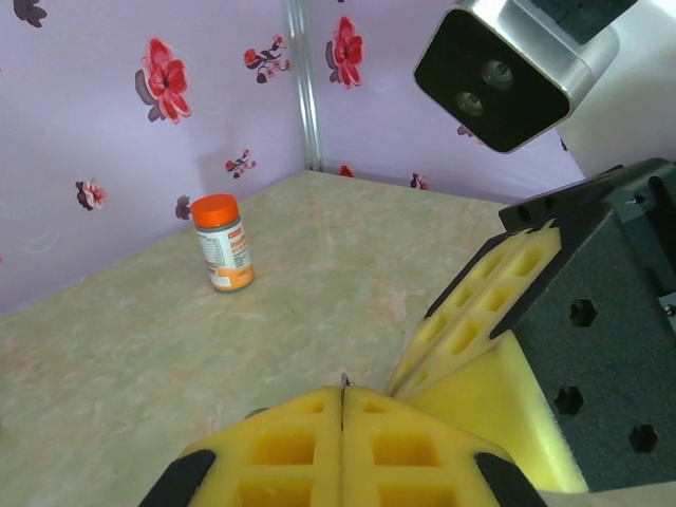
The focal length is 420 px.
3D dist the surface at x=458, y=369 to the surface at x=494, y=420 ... 1.3 centimeters.
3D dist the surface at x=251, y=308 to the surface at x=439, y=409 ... 39.9 centimeters.
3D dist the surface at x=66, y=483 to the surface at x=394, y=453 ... 34.3 centimeters.
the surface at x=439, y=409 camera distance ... 9.2 centimeters.
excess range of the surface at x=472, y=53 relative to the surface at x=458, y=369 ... 2.2 centimeters.
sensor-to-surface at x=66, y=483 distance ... 30.6 centimeters.
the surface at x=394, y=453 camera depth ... 7.3 centimeters.
